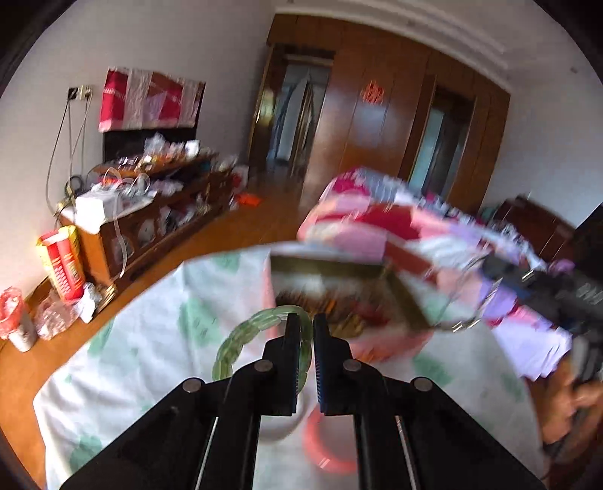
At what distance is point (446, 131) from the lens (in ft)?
8.937

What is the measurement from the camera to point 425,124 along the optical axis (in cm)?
211.6

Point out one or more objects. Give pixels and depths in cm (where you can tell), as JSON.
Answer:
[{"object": "cluttered wooden cabinet", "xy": [151, 211], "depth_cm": 100.0}, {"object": "pink bangle", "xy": [324, 445]}, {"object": "green jade bangle", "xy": [245, 336]}, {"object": "open pink tin", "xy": [328, 266], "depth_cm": 33.9}, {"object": "watch", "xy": [464, 302]}]

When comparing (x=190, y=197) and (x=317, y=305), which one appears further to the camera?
(x=190, y=197)

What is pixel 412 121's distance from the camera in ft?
7.704

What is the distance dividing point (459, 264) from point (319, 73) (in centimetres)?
394.4

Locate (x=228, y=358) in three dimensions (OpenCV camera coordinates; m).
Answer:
(-0.046, 0.059, 0.125)

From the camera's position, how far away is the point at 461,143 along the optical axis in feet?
7.356

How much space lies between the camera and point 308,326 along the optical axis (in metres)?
0.131

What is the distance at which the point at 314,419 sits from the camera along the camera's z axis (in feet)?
0.563

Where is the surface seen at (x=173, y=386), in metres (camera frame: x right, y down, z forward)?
(-0.117, 0.113, 0.160)

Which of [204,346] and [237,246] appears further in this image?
[237,246]

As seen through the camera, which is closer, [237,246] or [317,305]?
[317,305]

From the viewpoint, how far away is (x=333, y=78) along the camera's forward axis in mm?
2277

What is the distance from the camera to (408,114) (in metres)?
2.319

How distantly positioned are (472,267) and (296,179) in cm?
332.6

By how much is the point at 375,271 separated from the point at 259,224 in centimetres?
162.5

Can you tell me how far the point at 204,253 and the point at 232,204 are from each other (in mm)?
849
